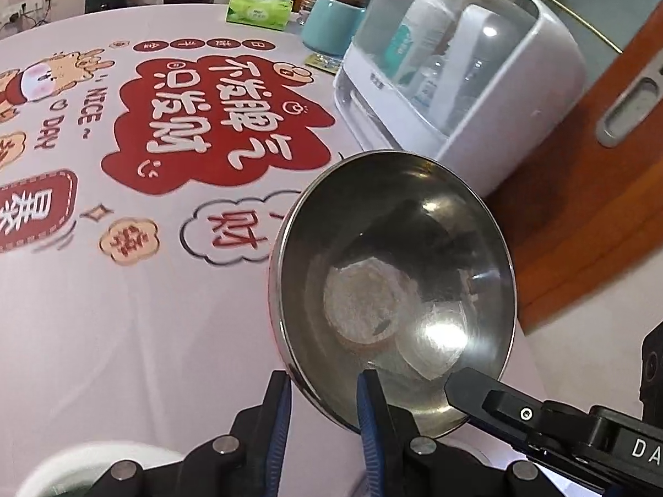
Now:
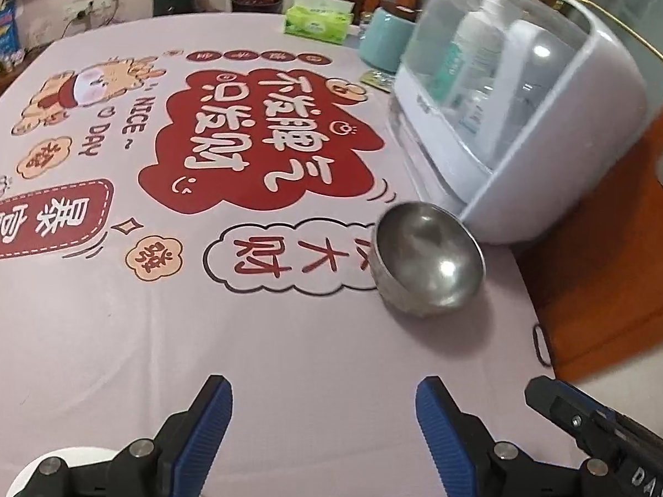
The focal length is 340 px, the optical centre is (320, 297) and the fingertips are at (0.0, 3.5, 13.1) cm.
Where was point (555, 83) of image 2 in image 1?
[505, 59]
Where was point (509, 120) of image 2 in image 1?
[462, 93]
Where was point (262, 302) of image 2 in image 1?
[244, 272]
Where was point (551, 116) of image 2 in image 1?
[501, 88]
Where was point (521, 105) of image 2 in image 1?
[473, 79]
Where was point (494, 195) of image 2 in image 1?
[450, 158]
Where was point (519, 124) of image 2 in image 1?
[471, 95]
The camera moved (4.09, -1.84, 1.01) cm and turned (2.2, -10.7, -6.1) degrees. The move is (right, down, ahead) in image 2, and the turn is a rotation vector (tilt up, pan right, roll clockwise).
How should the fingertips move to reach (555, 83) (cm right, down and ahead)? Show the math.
Match in image 1: (505, 59)
Lens distortion: large, but it has little effect on this depth
Without the rotation = (505, 59) rotated by (-2.2, 10.7, 6.1) degrees = (619, 73)
Shift in x = 619 - 555 = 64 px
Pixels from centre = 619 - 320 = 299 px
Depth = (focal length * move right - pixels from centre * move ahead) / shift = (340 * 4.09 - 299 * 1.01) / 64 = (1390.6 - 301.99) / 64 = 1088.61 / 64 = 17.0 cm
Right of the camera: about 17.6 cm
Down from the camera: about -16.1 cm
Offset = (right, down, depth) - fingertips = (17.6, -16.1, 17.0) - (0.0, 3.5, 13.1) = (17.6, -19.6, 3.9) cm
If I closed now, would that point be between the fingertips? no
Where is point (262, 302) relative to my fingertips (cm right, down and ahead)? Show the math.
Match in image 1: (244, 272)
Lens distortion: small
Without the rotation = (244, 272) rotated by (-2.2, 10.7, 6.1) degrees = (311, 281)
Shift in x = 311 - 262 = 49 px
Pixels from centre = 311 - 320 = -9 px
Depth = (focal length * move right - pixels from centre * move ahead) / shift = (340 * 4.09 - (-9) * 1.01) / 49 = (1390.6 - (-9.09)) / 49 = 1399.69 / 49 = 28.6 cm
Right of the camera = (x - centre x) * depth / focal length = (262 - 320) * 28.6 / 340 = -4.9 cm
Down from the camera = (y - centre y) * depth / focal length = (302 - 297) * 28.6 / 340 = 0.4 cm
Offset = (right, down, depth) - fingertips = (-4.9, 0.4, 28.6) - (0.0, 3.5, 13.1) = (-4.9, -3.1, 15.5) cm
If I closed now, would that point be between the fingertips? no
